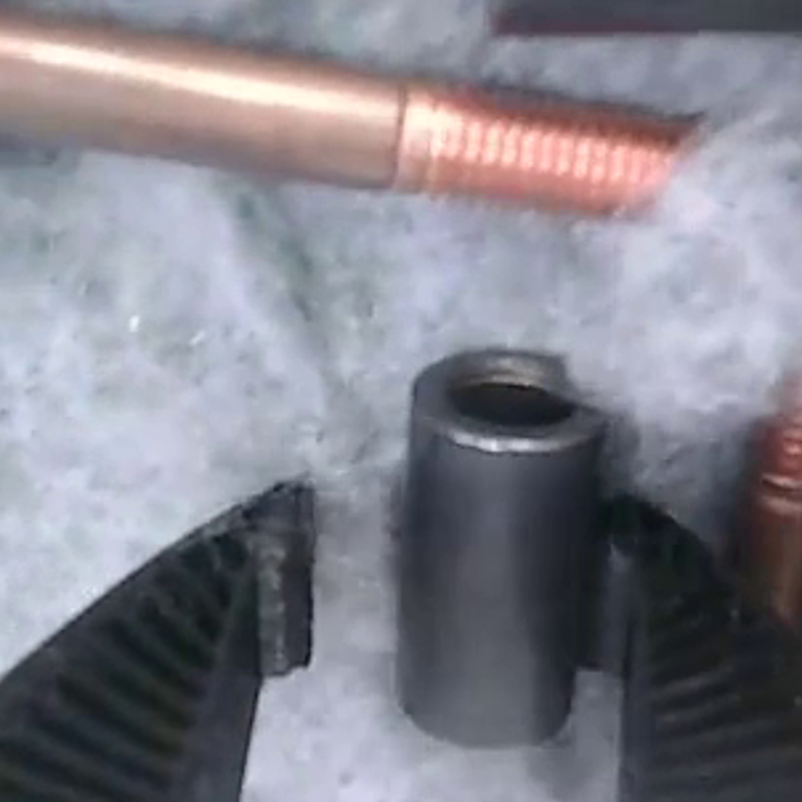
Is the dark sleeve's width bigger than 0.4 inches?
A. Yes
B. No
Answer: A
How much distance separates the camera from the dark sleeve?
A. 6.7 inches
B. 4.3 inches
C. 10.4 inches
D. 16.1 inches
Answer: B
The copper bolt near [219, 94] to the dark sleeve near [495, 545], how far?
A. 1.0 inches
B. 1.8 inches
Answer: B
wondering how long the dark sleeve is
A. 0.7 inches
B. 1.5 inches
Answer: B
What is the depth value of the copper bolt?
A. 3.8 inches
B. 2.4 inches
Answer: A
